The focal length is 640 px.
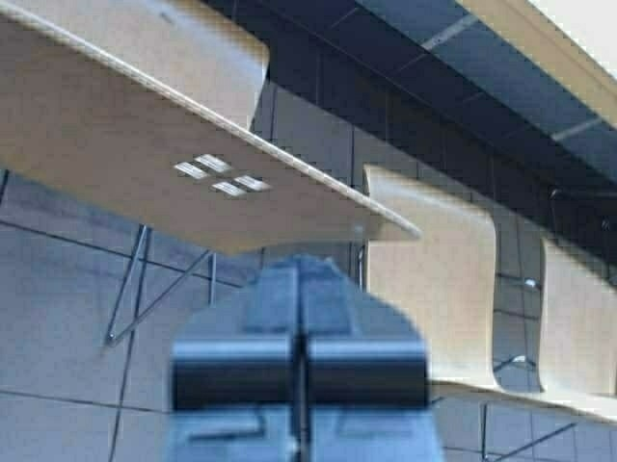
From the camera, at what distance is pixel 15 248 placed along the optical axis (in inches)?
43.01

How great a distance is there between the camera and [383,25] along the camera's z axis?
68.75 inches

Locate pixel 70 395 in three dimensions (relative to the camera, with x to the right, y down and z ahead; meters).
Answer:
(-0.412, 0.255, 1.098)

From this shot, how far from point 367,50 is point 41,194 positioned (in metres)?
1.068

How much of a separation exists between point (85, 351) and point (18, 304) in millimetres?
140

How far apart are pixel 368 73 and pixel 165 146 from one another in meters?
1.520

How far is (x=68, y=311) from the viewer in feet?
3.695

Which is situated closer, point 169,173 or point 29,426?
point 169,173

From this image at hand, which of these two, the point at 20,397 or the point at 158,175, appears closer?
the point at 158,175

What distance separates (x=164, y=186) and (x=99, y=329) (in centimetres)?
64.2

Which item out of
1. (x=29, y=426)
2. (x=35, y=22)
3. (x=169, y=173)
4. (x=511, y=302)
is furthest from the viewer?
(x=511, y=302)

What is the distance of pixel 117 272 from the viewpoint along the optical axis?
1207 millimetres

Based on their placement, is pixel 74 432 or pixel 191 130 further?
pixel 74 432

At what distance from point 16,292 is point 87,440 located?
0.282m

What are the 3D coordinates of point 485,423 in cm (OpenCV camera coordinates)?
(46.3, 46.6, 168.4)

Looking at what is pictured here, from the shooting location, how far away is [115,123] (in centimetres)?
48.7

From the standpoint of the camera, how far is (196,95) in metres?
0.982

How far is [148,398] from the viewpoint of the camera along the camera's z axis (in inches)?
46.71

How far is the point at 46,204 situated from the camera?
1.143m

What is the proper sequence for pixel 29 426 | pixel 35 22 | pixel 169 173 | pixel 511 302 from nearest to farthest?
pixel 35 22
pixel 169 173
pixel 29 426
pixel 511 302

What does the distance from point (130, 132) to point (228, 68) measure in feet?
1.794

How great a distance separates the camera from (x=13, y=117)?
0.526 metres

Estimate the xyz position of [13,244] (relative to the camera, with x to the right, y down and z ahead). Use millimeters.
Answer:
(-507, -4, 1092)
